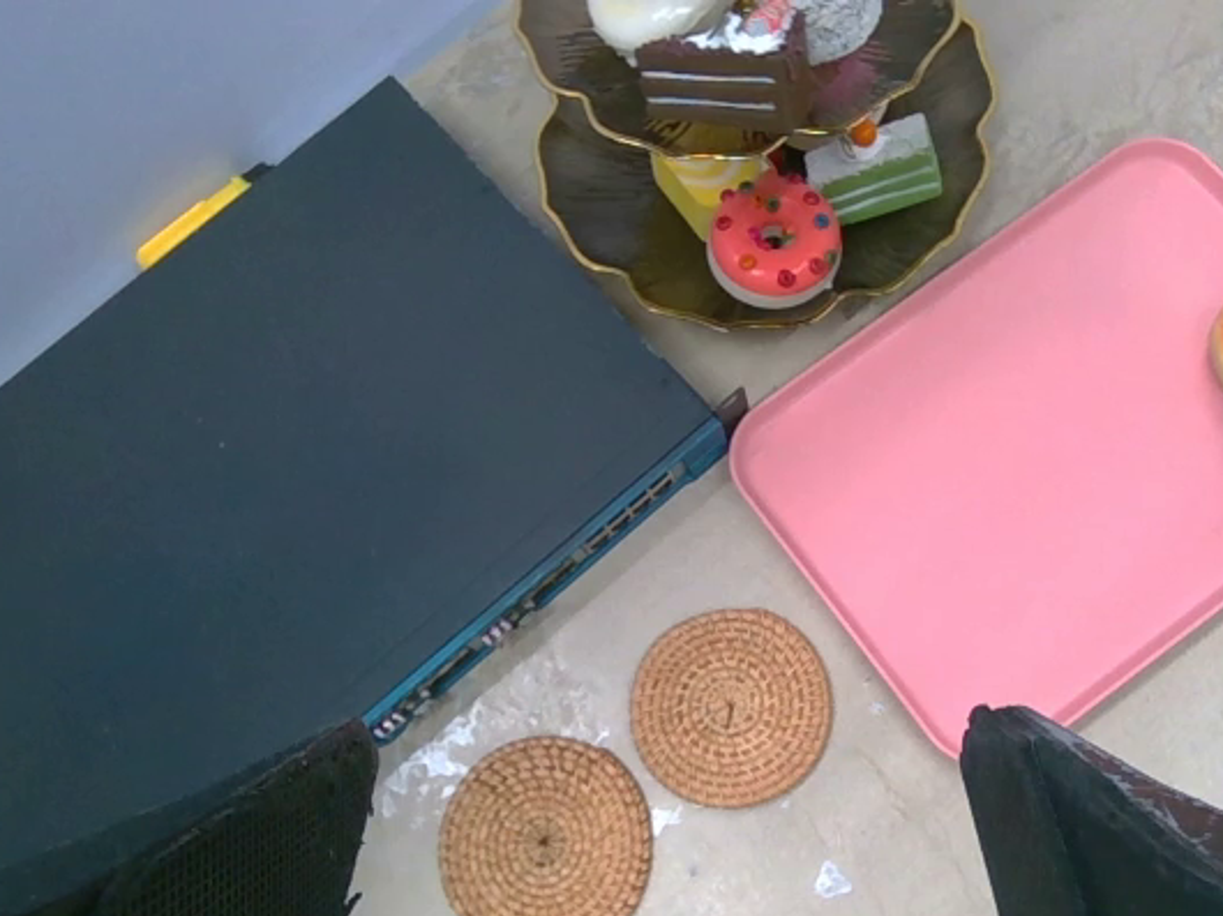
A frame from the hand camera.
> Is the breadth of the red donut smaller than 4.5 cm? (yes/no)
no
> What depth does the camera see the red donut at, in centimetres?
Its depth is about 49.7 cm.
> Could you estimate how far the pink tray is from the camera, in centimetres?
49.5 cm or so.
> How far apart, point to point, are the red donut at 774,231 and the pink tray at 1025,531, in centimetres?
About 19.6 cm apart.
